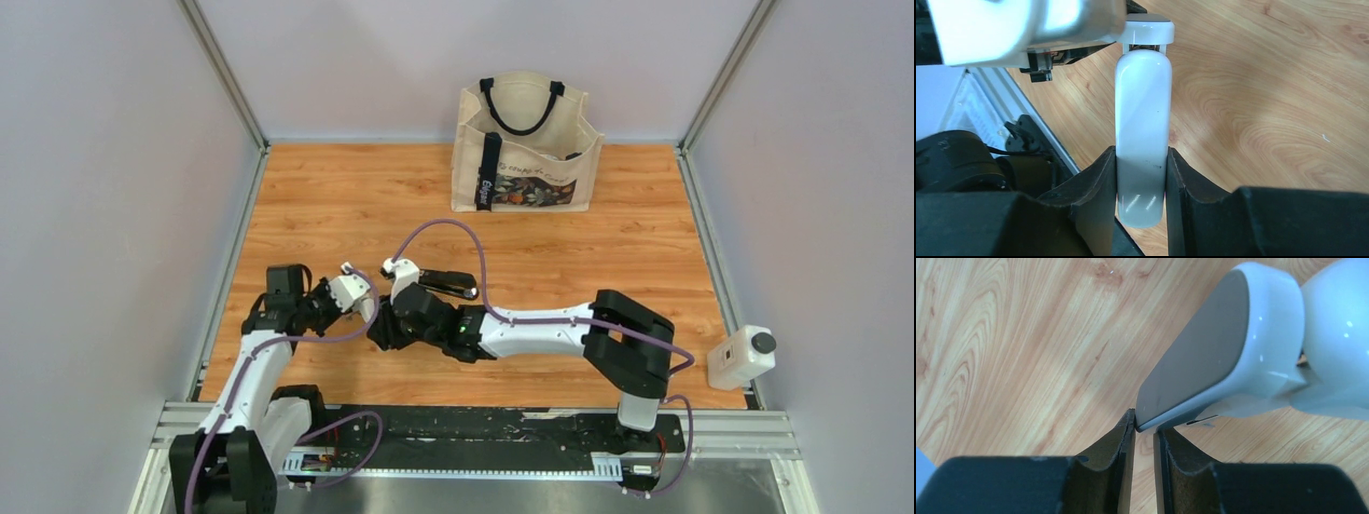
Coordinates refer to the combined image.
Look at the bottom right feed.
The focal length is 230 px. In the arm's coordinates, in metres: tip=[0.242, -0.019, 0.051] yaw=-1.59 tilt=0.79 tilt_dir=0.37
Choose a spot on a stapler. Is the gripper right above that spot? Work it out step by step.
Stapler: pixel (1215, 359)
Going straight down, the gripper lands at: (1162, 401)
Offset right in the picture ≈ 0.046 m
Offset up in the picture ≈ 0.040 m
Picture right, in the arm's axes = (cos(yaw), sin(yaw)) = (cos(-1.59), sin(-1.59)) = (-0.019, -1.000)
Picture up, in the arm's axes = (-sin(yaw), cos(yaw)) = (1.000, -0.019)
Move = offset right × picture right + offset up × picture up = 0.046 × (-0.019, -1.000) + 0.040 × (1.000, -0.019) = (0.039, -0.047) m
New position = tip + move = (0.242, -0.019) + (0.039, -0.047) = (0.281, -0.066) m
Length of the move = √(0.039² + (-0.047)²) = 0.061 m
Lined up (within 0.02 m)? 0.061 ≥ 0.02, so no
